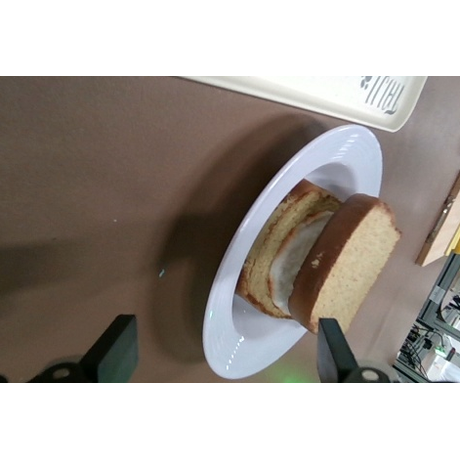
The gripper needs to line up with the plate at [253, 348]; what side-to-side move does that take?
1.2 centimetres to the right

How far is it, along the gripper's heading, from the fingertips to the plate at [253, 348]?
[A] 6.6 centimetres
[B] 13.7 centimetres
[B] 13.7 centimetres

